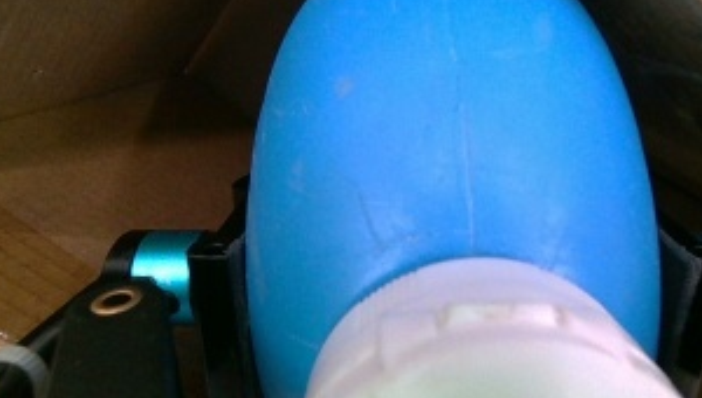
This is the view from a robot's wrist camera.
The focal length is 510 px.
Q: Point to a blue rounded bottle.
A: column 457, row 146
